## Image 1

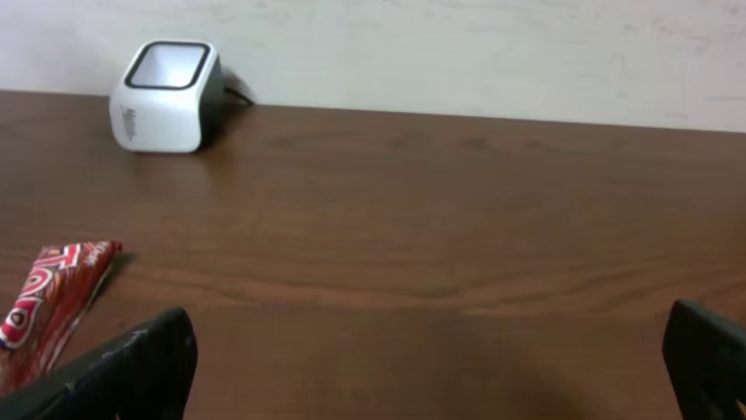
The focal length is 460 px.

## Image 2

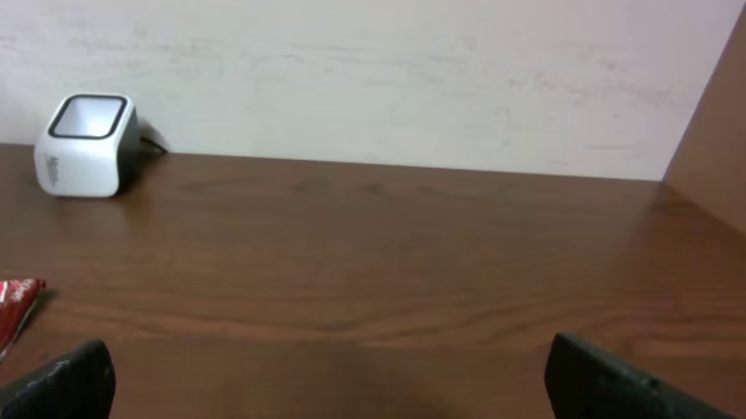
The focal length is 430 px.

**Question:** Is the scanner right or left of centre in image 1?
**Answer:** left

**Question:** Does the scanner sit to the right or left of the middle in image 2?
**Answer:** left

